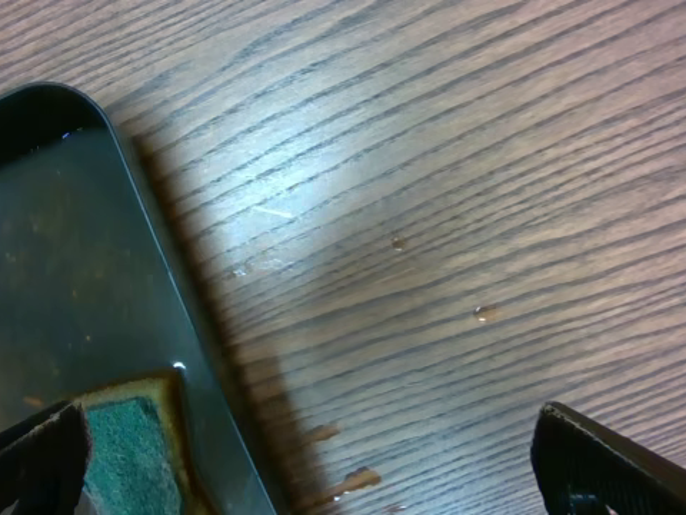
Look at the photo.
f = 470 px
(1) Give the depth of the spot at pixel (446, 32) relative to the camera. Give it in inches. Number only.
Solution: 7.6
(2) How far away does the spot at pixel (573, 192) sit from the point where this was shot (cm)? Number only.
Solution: 20.1
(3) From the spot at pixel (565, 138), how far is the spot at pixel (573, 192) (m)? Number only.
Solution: 0.023
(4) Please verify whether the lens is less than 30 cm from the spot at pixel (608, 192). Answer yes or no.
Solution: yes
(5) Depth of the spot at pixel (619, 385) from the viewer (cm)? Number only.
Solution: 21.1
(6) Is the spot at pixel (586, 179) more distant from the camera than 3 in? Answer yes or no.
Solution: yes
